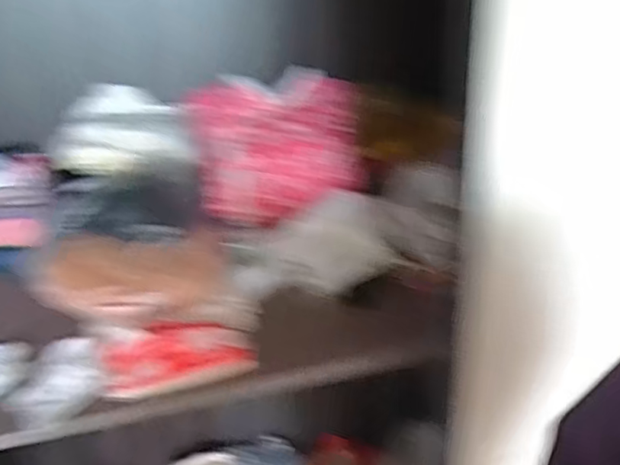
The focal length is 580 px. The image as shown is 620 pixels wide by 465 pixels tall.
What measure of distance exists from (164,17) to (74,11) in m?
0.220

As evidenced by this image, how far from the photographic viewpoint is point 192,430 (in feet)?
5.774

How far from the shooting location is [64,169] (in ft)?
3.817

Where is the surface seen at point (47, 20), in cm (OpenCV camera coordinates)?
(-61.8, -49.8, 136.5)

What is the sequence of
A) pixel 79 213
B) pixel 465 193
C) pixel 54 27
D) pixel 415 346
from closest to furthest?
1. pixel 465 193
2. pixel 79 213
3. pixel 415 346
4. pixel 54 27

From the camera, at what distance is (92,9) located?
1.421 m

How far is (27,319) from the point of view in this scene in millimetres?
935

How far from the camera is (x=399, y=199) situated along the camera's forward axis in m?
1.021

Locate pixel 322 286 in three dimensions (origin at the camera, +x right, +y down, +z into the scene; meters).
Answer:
(0.019, 0.085, 0.917)

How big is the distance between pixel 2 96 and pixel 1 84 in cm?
2.6

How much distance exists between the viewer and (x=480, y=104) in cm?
57.3

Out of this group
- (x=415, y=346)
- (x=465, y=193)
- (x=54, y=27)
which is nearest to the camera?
(x=465, y=193)

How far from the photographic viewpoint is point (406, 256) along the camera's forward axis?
0.948 m

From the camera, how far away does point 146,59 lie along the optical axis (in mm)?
1540

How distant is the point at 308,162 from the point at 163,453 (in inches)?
45.41

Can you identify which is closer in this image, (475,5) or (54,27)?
(475,5)

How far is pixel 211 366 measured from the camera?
0.754 metres

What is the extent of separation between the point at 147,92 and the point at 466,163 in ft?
3.938

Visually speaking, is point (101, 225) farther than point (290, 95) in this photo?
No

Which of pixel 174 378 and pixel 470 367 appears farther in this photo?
pixel 174 378

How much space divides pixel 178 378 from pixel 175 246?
0.249m

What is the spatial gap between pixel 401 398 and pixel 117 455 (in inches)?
35.49

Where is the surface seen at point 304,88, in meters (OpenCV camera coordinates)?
(-0.010, -0.266, 1.075)
